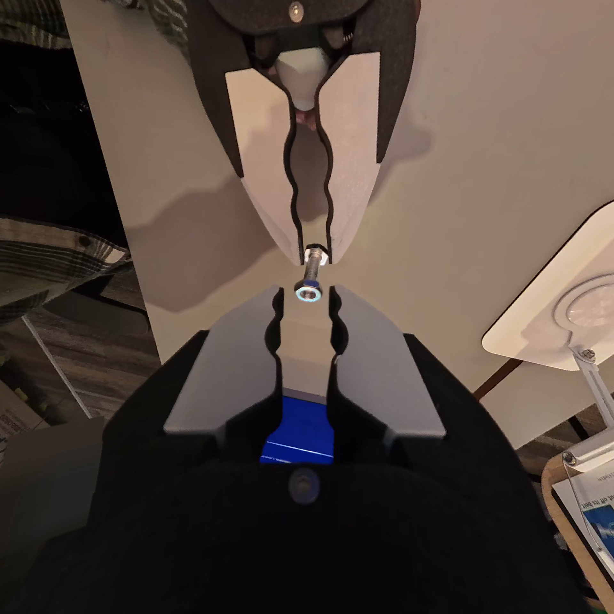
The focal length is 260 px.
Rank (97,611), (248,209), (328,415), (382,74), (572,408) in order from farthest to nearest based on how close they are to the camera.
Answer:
1. (572,408)
2. (248,209)
3. (382,74)
4. (328,415)
5. (97,611)

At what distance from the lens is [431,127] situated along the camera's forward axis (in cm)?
23.4

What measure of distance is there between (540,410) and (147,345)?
6.398ft

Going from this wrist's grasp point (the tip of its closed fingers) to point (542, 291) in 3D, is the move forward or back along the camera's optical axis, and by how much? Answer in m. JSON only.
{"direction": "forward", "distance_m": 0.167}

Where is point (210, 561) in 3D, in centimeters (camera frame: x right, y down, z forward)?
(-1.5, 4.0, 4.0)

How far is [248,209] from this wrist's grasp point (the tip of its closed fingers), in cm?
20.5

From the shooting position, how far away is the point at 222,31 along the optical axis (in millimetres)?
105

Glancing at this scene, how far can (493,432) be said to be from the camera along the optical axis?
63mm

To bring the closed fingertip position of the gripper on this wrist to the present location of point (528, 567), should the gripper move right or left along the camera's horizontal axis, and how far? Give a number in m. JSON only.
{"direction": "right", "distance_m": 0.036}

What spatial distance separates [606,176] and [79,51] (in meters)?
0.50

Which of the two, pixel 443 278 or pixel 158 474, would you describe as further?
pixel 443 278

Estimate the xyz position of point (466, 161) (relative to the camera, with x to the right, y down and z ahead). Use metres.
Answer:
(0.152, -0.138, 0.246)

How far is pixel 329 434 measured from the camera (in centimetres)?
47.5

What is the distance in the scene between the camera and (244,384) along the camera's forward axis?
74mm

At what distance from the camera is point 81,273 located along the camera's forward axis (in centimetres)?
31.8

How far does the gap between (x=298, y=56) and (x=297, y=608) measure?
181 mm

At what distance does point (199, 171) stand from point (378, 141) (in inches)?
9.36

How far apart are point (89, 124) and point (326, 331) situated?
40.9 cm

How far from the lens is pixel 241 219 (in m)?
0.31

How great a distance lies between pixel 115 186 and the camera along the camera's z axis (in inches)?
12.16

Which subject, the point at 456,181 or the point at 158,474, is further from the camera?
the point at 456,181

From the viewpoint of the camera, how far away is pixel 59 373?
82.13 inches

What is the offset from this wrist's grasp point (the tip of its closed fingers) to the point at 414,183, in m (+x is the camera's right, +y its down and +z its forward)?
(0.110, -0.117, 0.119)

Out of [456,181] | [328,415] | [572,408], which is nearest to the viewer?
[328,415]

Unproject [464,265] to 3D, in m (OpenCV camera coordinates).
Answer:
(0.189, -0.050, 0.310)

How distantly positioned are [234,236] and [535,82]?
12.41 inches
